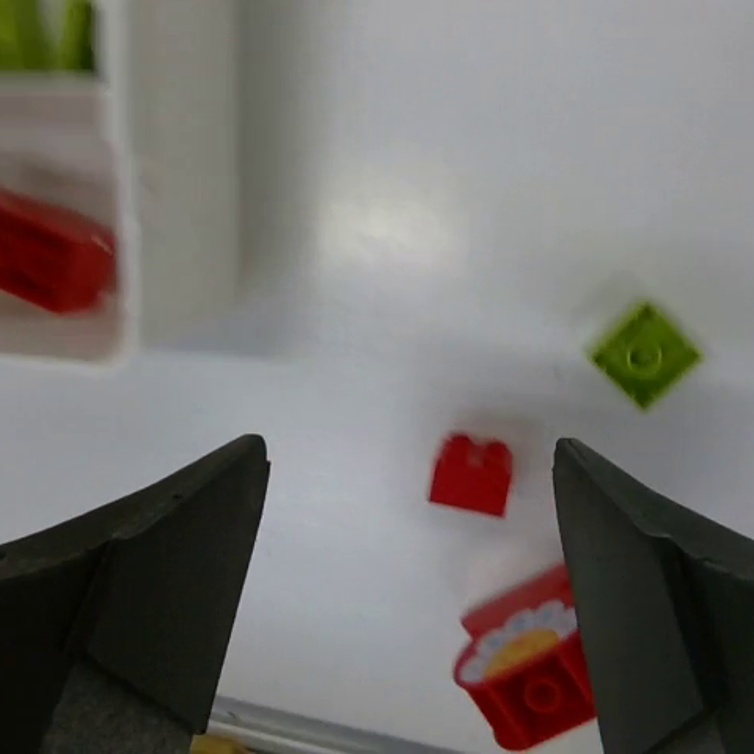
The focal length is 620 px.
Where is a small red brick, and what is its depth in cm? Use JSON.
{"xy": [472, 475], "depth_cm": 24.4}
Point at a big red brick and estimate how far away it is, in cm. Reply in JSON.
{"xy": [536, 684], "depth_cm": 22.6}
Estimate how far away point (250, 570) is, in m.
0.299
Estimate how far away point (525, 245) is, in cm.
25.7
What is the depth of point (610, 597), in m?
0.103
